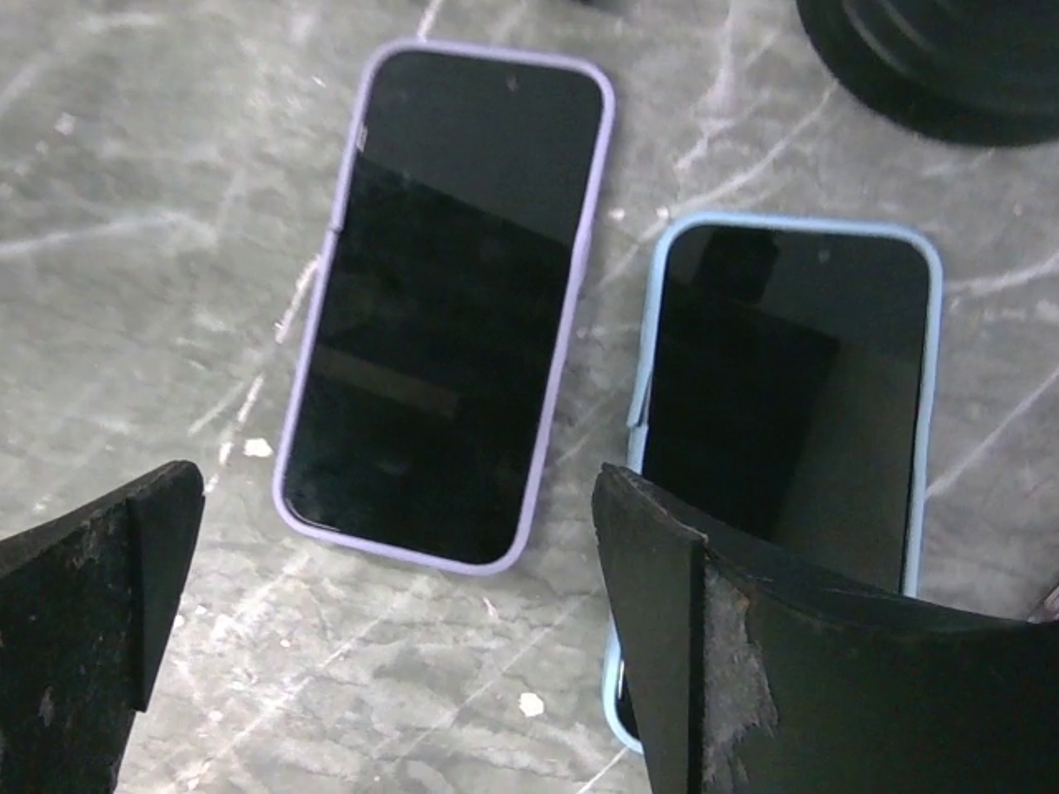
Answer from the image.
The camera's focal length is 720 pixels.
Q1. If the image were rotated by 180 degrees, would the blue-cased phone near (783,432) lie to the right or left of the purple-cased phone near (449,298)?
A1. left

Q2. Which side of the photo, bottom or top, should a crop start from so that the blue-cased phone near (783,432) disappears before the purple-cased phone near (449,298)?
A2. bottom

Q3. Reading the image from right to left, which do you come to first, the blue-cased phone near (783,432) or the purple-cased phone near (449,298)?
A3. the blue-cased phone

